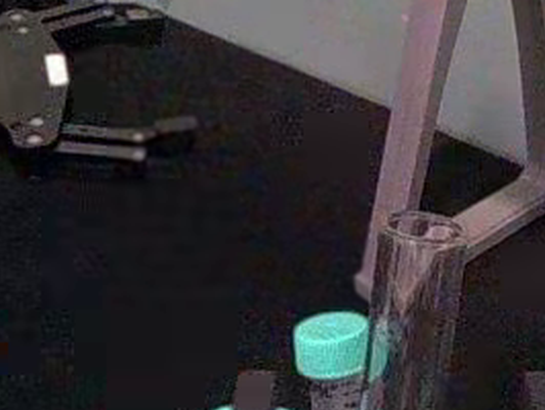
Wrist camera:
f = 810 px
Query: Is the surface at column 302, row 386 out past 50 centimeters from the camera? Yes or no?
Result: no
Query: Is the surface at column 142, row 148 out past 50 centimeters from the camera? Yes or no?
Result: no
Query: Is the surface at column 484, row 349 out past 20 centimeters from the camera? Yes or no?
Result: yes
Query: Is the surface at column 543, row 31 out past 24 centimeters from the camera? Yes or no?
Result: yes
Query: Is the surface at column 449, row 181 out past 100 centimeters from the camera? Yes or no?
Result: no
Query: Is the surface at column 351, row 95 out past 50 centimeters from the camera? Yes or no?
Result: yes
